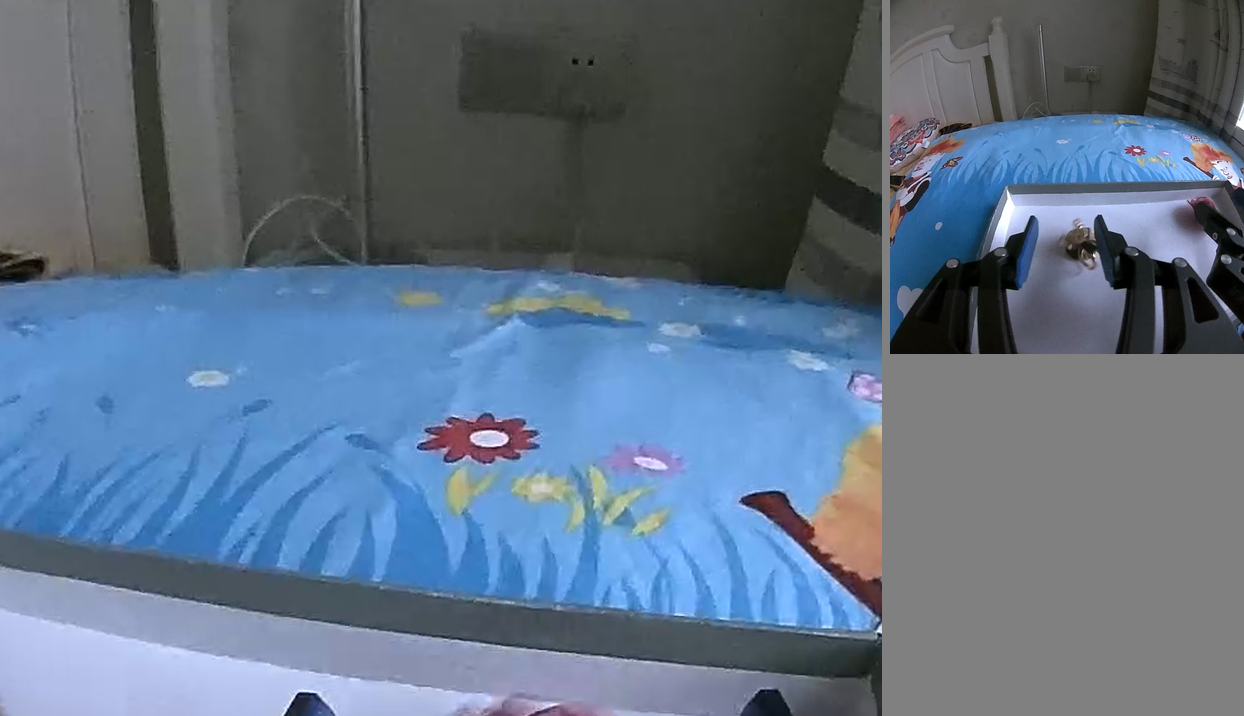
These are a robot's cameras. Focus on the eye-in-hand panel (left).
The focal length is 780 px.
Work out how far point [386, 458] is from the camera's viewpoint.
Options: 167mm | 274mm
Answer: 274mm
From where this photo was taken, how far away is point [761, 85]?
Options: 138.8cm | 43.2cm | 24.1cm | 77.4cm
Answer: 77.4cm
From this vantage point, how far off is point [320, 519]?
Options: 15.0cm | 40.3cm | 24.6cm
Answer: 24.6cm
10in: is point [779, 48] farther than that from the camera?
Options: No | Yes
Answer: Yes
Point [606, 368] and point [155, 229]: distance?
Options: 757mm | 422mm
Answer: 757mm
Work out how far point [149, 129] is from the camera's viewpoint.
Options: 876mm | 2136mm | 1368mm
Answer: 876mm
